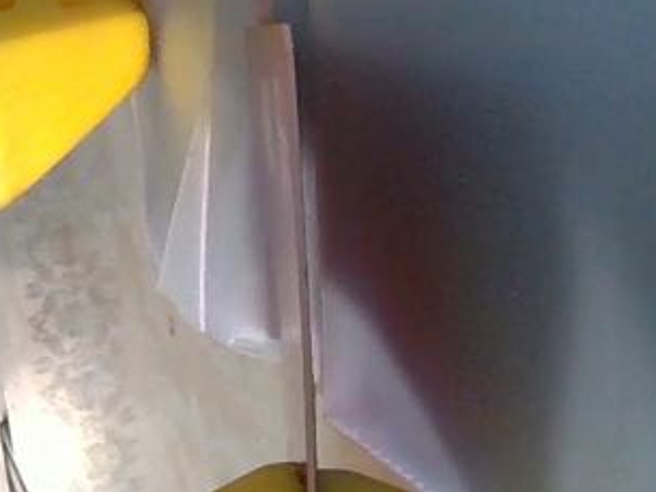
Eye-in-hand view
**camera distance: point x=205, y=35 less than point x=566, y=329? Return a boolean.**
false

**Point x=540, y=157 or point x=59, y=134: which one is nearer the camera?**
point x=540, y=157

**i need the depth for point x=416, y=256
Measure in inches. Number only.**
3.7

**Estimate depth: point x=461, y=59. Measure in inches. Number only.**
3.2

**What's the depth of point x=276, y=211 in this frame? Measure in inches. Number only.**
4.7

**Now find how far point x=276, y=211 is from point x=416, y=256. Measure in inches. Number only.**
1.3

